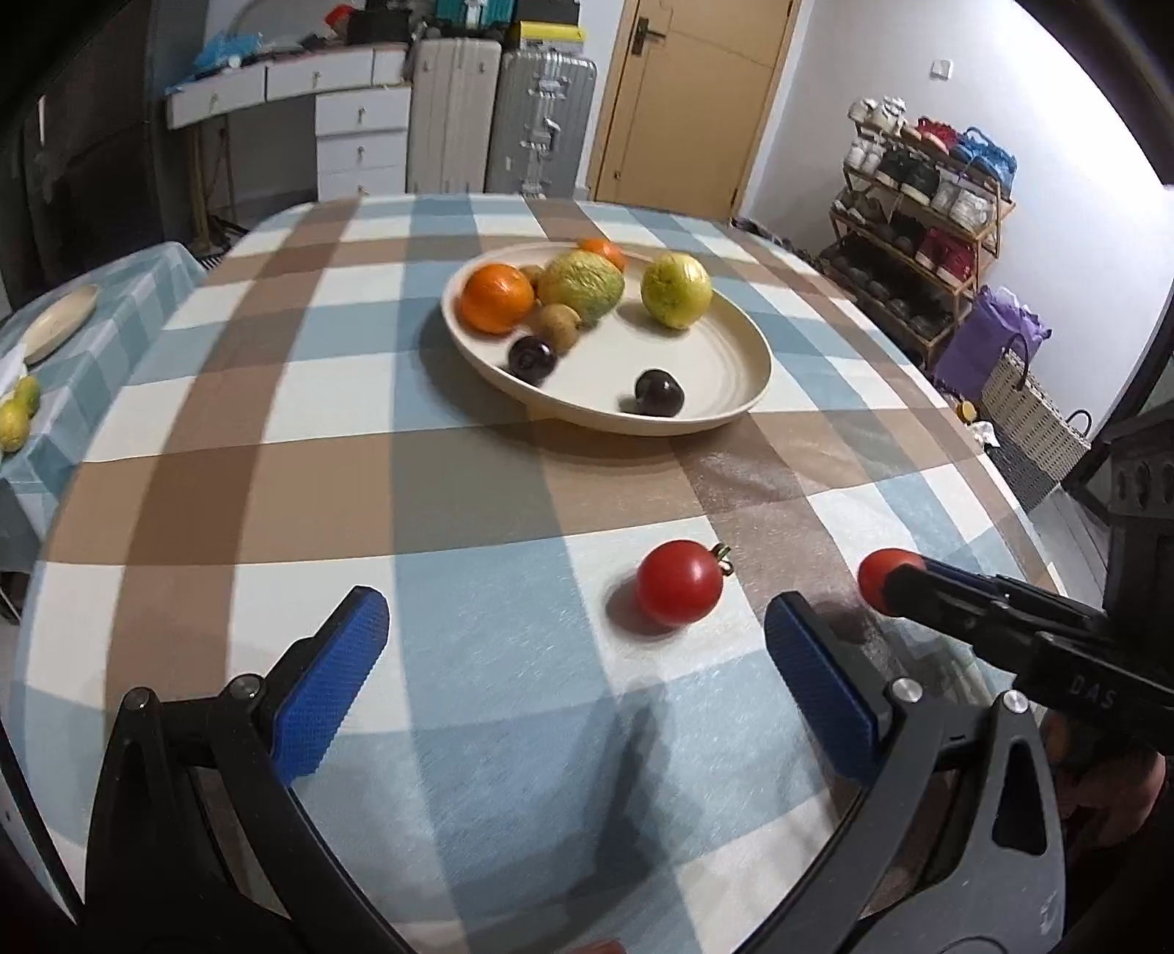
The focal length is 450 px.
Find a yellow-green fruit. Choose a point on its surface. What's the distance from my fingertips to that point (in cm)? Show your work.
Where the fingertips would meet: pixel (574, 577), depth: about 13.1 cm
Yellow-green fruit: pixel (585, 282), depth: about 24.3 cm
Forward = object depth - fingertip depth = 24.3 - 13.1 = 11.2 cm
Right of the fingertips: about 0.6 cm
Down from the fingertips: about -13.5 cm
Straight-line distance = sqrt(forward^2 + right^2 + down^2) = sqrt(11.2^2 + 0.6^2 + (-13.5)^2) = 17.6 cm
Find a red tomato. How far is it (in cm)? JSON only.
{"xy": [679, 577], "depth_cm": 14.0}
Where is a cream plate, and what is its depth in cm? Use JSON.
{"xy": [719, 359], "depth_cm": 27.9}
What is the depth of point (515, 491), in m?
0.18
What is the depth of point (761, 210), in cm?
217.7
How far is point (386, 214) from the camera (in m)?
0.39
